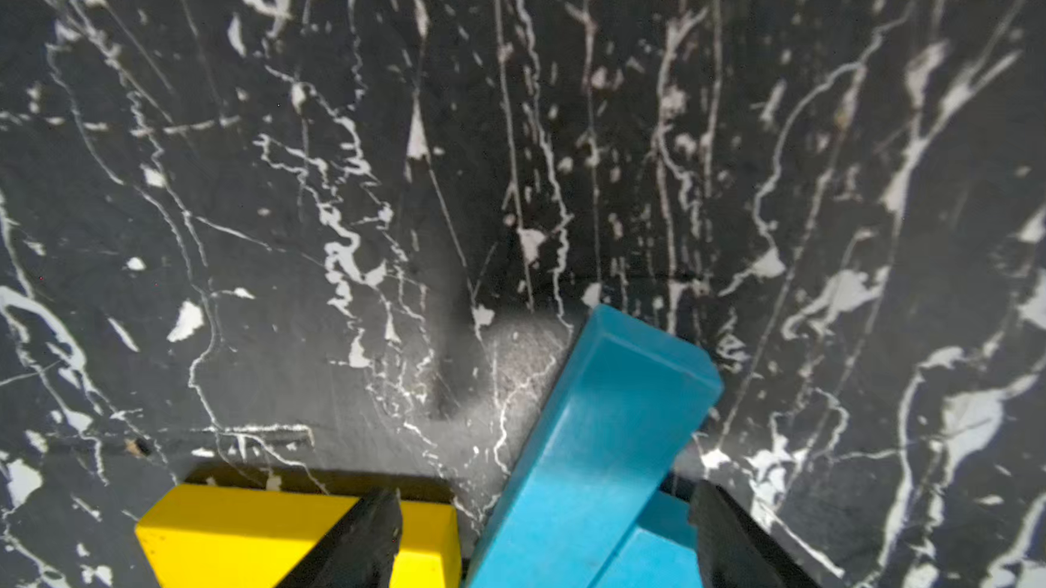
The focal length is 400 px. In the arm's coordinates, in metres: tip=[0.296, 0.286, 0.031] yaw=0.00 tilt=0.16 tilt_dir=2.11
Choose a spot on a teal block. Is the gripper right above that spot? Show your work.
Teal block: at (586, 458)
Spot straight below the gripper: (553, 491)
Gap right in the image ~ 0.008 m
Gap up in the image ~ 0.009 m
Image right, in the arm's axes = (cos(yaw), sin(yaw)) = (cos(0.00), sin(0.00)) = (1.000, 0.000)
Image up, in the arm's axes = (-sin(yaw), cos(yaw)) = (0.000, 1.000)
Move = gap right * image right + gap up * image up = 0.008 * (1.000, 0.000) + 0.009 * (0.000, 1.000) = (0.008, 0.009) m
New position = tip + move = (0.296, 0.286) + (0.008, 0.009) = (0.304, 0.295) m
Distance to move = sqrt(0.008**2 + 0.009**2) = 0.012 m
Lined up (within 0.02 m)? 0.012 < 0.02, so yes
